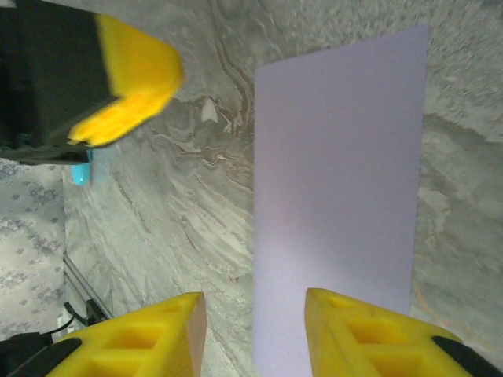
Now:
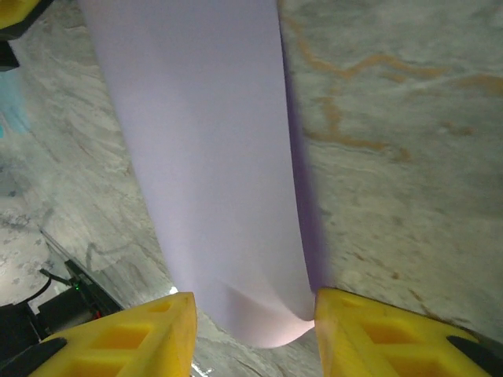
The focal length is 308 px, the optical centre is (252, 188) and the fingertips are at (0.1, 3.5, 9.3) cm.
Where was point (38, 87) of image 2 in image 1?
[165, 183]
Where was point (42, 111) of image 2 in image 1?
[158, 197]
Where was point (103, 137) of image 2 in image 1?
[222, 248]
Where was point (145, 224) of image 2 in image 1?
[230, 318]
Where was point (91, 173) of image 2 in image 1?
[187, 259]
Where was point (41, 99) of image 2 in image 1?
[163, 190]
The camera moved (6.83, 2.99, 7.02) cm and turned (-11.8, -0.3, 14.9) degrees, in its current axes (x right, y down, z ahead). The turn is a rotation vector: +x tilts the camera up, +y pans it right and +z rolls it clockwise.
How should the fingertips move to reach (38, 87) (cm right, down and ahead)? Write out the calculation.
Match in image 1: (165, 183)
Lens distortion: small
With the camera's turn undone = (165, 183) rotated by (11.8, 0.3, -14.9) degrees = (159, 142)
Disparity in x = 159 − 38 = 121 px
Pixels from centre = 159 − 252 = -93 px
Depth = (focal length × move right − pixels from centre × move ahead) / disparity = (308 × 6.83 − (-93) × 7.02) / 121 = (2103.64 − (-652.86)) / 121 = 2756.5 / 121 = 22.8 cm
Right of the camera ≈ -16.1 cm
Down from the camera ≈ -7.6 cm
From the fingertips = (right, down, depth) − fingertips = (-16.1, -7.6, 22.8) − (0.1, 3.5, 9.3) = (-16.2, -11.1, 13.5) cm
Between the fingers? no
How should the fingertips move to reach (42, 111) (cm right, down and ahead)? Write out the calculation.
Match in image 1: (158, 197)
Lens distortion: small
With the camera's turn undone = (158, 197) rotated by (11.8, 0.3, -14.9) degrees = (156, 158)
Disparity in x = 156 − 42 = 114 px
Pixels from centre = 156 − 252 = -96 px
Depth = (focal length × move right − pixels from centre × move ahead) / disparity = (308 × 6.83 − (-96) × 7.02) / 114 = (2103.64 − (-673.92)) / 114 = 2777.56 / 114 = 24.4 cm
Right of the camera ≈ -16.9 cm
Down from the camera ≈ -6.2 cm
From the fingertips = (right, down, depth) − fingertips = (-16.9, -6.2, 24.4) − (0.1, 3.5, 9.3) = (-17.0, -9.7, 15.1) cm
Between the fingers? no
